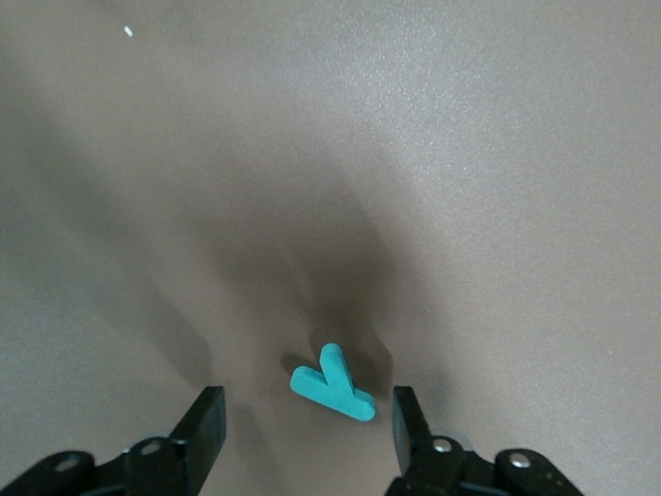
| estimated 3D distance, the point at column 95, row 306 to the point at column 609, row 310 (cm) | 19.8 |
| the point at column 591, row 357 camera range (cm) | 15.3 |
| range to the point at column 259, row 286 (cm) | 15.3 |
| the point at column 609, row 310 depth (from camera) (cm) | 14.9 |
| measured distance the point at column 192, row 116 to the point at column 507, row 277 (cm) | 12.8 |
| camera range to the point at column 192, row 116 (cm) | 14.1 |
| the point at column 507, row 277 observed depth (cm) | 14.8 |
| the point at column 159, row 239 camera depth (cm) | 15.0 |
